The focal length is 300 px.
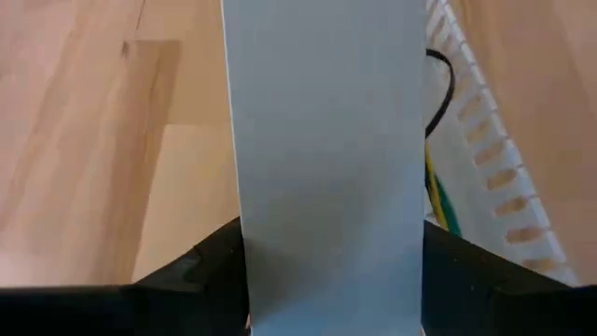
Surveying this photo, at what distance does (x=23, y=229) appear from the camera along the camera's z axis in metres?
0.189

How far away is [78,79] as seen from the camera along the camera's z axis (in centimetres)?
22.6

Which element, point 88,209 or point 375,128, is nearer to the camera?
point 375,128

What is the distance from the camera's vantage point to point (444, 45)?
0.737ft

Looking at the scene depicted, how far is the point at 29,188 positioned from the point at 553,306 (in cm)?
26.7

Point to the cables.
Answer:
(436, 190)

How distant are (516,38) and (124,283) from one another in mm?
317

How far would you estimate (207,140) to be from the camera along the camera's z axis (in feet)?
0.672

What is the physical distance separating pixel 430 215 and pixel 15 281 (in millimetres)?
251

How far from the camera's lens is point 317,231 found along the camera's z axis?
0.255 ft

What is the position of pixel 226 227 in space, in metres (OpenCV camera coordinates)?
(-0.022, 0.017, 0.089)

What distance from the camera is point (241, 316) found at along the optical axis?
0.263 ft

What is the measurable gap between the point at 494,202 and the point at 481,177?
0.016m

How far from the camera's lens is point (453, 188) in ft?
0.612

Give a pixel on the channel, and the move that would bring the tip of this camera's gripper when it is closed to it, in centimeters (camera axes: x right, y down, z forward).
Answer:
(486, 160), offset (10.9, -2.6, 8.3)

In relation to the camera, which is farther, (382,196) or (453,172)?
(453,172)

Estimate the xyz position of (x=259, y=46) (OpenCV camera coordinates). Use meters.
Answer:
(-0.010, -0.029, 0.070)

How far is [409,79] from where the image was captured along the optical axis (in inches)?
2.80

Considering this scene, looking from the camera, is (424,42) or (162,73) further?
(162,73)
